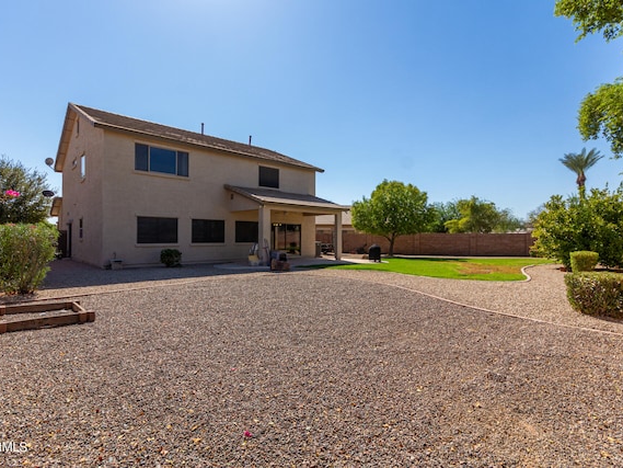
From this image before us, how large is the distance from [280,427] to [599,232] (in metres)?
17.6

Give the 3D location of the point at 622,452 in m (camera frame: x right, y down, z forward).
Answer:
(2.49, 1.75, 2.76)

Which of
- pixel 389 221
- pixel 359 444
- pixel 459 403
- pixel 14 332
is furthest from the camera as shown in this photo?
pixel 389 221

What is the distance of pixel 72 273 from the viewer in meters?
12.9

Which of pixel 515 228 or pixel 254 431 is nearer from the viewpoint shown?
pixel 254 431

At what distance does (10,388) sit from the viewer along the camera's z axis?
11.0ft

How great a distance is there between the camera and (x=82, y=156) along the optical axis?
57.1 feet

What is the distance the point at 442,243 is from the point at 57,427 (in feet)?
100

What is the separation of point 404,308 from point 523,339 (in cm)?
236

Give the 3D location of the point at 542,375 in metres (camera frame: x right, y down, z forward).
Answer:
(2.84, 1.74, 4.20)

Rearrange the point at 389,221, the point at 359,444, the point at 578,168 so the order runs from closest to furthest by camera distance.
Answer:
the point at 359,444
the point at 389,221
the point at 578,168

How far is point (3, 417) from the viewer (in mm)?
2839

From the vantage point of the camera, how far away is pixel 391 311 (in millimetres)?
7176

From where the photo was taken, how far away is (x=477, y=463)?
101 inches

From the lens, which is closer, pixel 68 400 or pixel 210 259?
pixel 68 400

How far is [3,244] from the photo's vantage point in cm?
780

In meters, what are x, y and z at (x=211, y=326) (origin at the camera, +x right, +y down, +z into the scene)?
(-1.78, 1.64, 5.90)

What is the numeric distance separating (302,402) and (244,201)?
15.2m

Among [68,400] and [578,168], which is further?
[578,168]

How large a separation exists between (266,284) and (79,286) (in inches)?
223

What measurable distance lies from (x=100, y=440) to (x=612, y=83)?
72.4ft

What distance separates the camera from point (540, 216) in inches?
662

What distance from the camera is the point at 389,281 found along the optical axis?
1173 cm
